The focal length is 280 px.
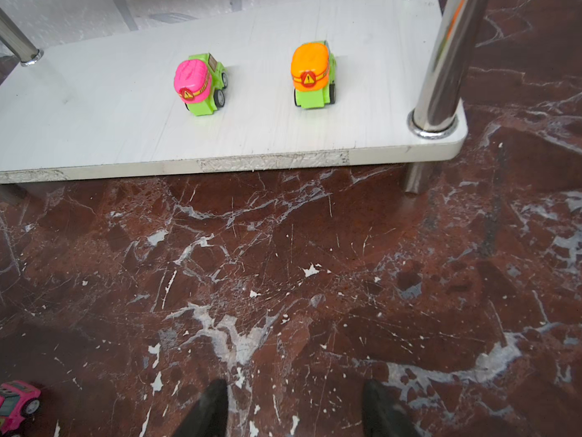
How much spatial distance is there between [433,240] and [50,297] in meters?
0.351

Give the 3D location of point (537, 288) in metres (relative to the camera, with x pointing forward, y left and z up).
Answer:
(0.190, -0.168, -0.045)

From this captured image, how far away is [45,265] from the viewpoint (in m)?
0.288

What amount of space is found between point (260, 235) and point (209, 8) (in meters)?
0.434

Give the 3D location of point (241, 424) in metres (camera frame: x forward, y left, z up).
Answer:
(0.185, 0.034, -0.131)

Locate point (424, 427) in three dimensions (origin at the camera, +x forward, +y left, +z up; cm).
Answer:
(16.5, -8.1, -11.9)

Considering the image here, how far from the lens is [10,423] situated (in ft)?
0.651

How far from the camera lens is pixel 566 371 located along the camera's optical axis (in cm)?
16.5

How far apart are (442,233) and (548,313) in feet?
0.259

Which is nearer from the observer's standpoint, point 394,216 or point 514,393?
point 514,393

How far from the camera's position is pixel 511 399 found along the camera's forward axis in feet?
0.538

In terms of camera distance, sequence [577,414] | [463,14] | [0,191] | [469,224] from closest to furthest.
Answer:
[463,14] → [577,414] → [469,224] → [0,191]

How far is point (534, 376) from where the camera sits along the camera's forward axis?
0.167 meters

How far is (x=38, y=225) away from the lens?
0.319 meters

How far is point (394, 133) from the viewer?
0.194 m

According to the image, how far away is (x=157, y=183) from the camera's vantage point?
0.312 meters

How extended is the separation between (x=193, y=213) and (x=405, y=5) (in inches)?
10.51

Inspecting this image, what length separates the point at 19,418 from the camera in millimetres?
204

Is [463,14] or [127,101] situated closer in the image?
[463,14]

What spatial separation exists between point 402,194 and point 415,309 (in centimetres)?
9.3

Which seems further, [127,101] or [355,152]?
[127,101]

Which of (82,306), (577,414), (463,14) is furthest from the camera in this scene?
(82,306)

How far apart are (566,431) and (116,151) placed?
14.18 inches
